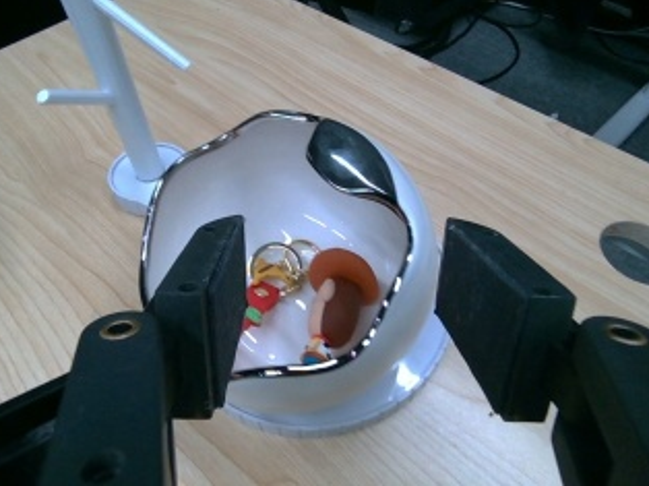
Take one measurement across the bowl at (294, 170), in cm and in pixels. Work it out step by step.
Real size ≈ 16.1 cm
Opposite edges: (208, 143), (398, 403)
Size in pixels = √((398 − 208)² + (403 − 143)²) = 322 px
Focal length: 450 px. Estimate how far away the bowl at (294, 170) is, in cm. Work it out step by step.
Distance from the camera = focal length × real size / size in pixels = 450 × 16.1 / 322 = 22.5 cm
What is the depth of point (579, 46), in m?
1.47
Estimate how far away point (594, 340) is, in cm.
6.7
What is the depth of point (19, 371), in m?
0.25
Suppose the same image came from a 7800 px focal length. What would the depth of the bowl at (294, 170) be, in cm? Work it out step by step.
Distance from the camera = focal length × real size / size in pixels = 7800 × 16.1 / 322 = 390.0 cm
